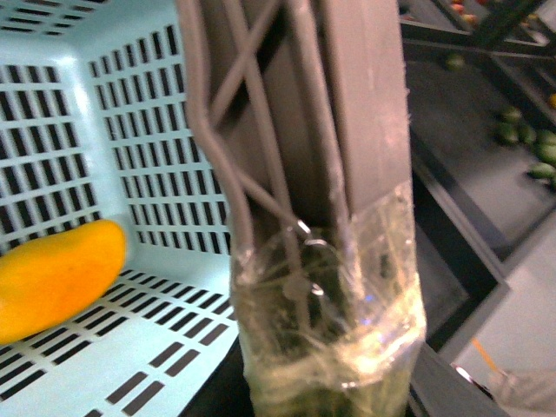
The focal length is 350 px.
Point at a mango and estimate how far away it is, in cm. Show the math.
Pixel: (56, 278)
Opposite edges: (42, 238), (73, 316)
Span in pixels = sqrt((73 - 42)^2 + (316 - 238)^2) = 84 px
Actual span ≈ 6.3 cm
Distance from the camera = focal length * actual span / span in pixels = 350 * 6.3 / 84 = 26.2 cm
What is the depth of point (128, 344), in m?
0.234
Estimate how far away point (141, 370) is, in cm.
21.6
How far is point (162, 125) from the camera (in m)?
0.276
